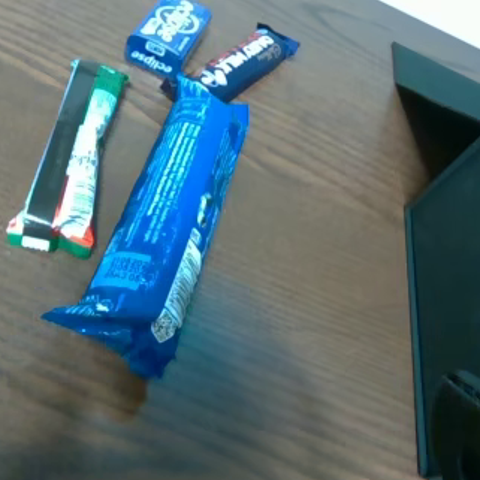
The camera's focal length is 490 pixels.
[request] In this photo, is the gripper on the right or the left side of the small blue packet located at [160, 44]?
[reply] right
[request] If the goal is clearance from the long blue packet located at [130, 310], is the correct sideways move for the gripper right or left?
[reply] right
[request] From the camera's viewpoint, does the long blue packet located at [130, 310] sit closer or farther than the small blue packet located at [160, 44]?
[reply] closer
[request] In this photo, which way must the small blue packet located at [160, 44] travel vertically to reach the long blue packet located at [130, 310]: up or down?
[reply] down
